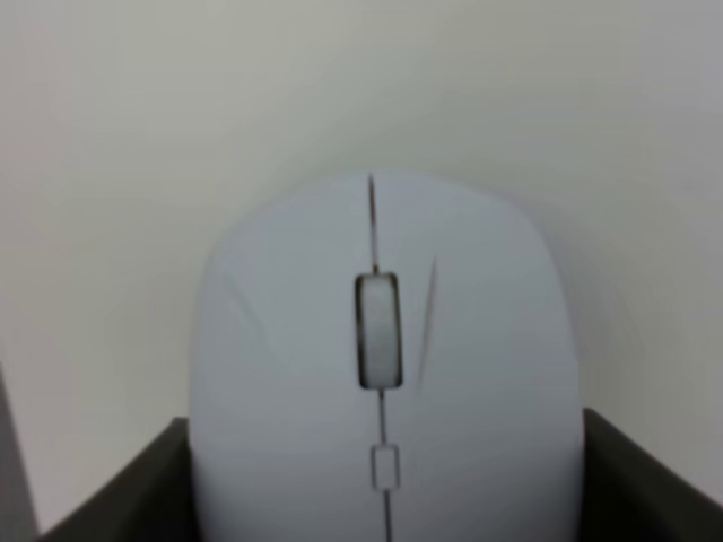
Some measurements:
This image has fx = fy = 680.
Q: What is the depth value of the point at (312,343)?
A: Somewhere near 10.2 centimeters.
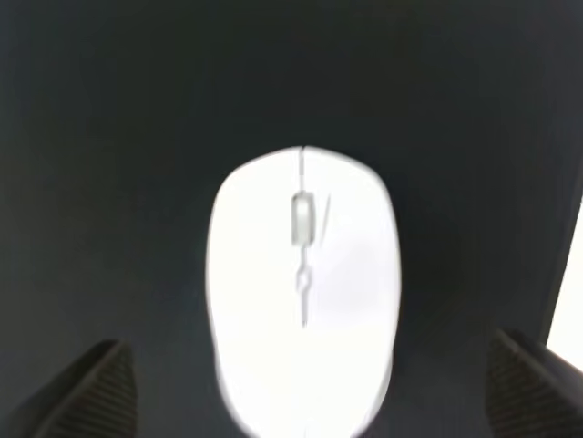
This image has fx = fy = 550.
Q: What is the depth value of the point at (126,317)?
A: Somewhere near 20.4 centimeters.
